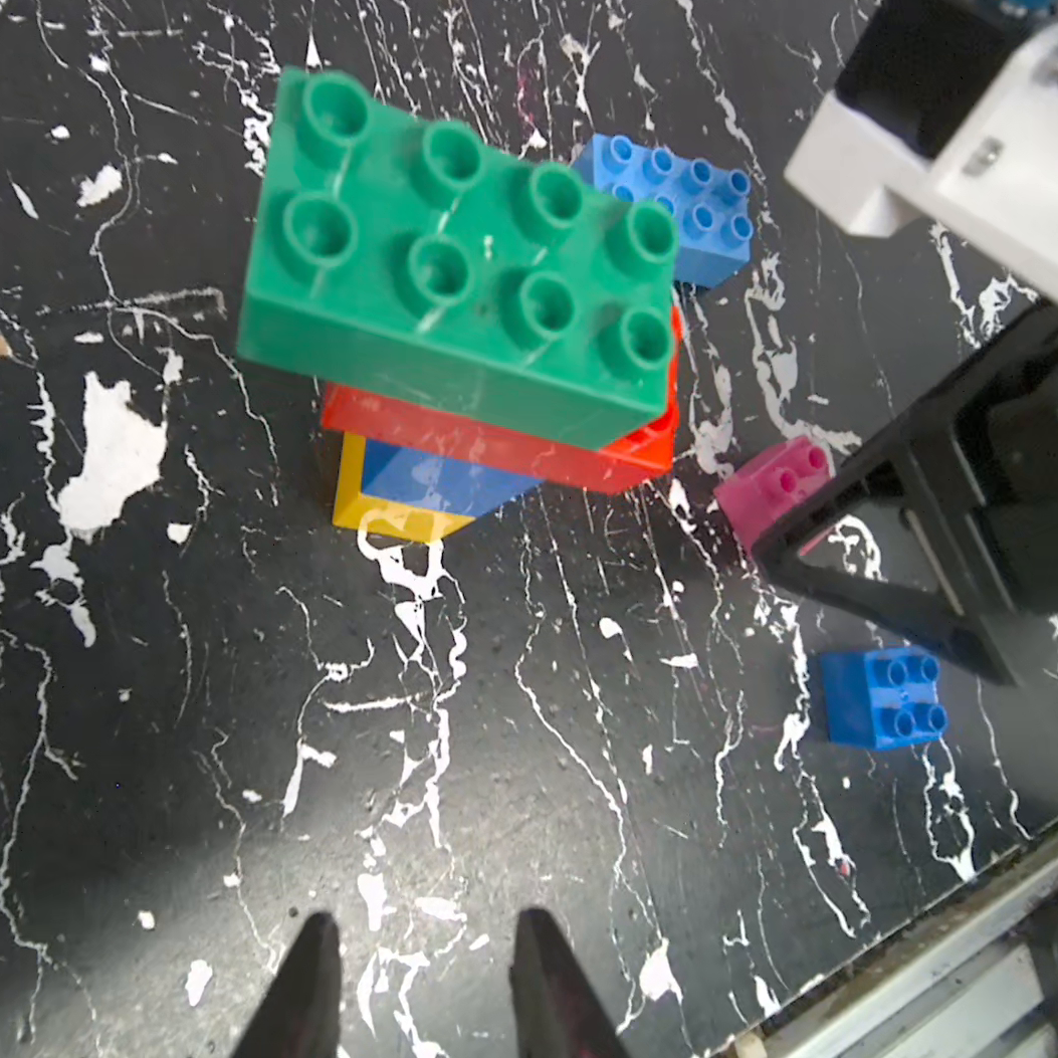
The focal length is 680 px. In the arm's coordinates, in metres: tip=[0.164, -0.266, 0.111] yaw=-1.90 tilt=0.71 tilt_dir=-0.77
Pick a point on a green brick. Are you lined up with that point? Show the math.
Green brick: at (457, 280)
Where the gripper would land if it went straight down: (311, 816)
Error right in the image ~ -0.003 m
Error up in the image ~ 0.084 m
Image right, in the arm's axes = (cos(yaw), sin(yaw)) = (cos(-1.90), sin(-1.90)) = (-0.323, -0.946)
Image up, in the arm's axes = (-sin(yaw), cos(yaw)) = (0.946, -0.323)
Move = error right * image right + error up * image up = -0.003 * (-0.323, -0.946) + 0.084 * (0.946, -0.323) = (0.080, -0.024) m
Goal = tip + move = (0.164, -0.266) + (0.080, -0.024) = (0.244, -0.290) m
Length of the move = sqrt(0.080**2 + (-0.024)**2) = 0.084 m
Lined up (within 0.02 m)? 0.084 >= 0.02, so no
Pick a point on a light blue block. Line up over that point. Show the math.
Light blue block: at (705, 196)
Where the gripper would land if it went straight down: (311, 816)
Error right in the image ~ 0.131 m
Error up in the image ~ 0.195 m
Image right, in the arm's axes = (cos(yaw), sin(yaw)) = (cos(-1.90), sin(-1.90)) = (-0.323, -0.946)
Image up, in the arm's axes = (-sin(yaw), cos(yaw)) = (0.946, -0.323)
Move = error right * image right + error up * image up = 0.131 * (-0.323, -0.946) + 0.195 * (0.946, -0.323) = (0.142, -0.187) m
Goal = tip + move = (0.164, -0.266) + (0.142, -0.187) = (0.306, -0.453) m
Length of the move = sqrt(0.142**2 + (-0.187)**2) = 0.235 m
Lined up already (within 0.02 m)? 0.235 >= 0.02, so no
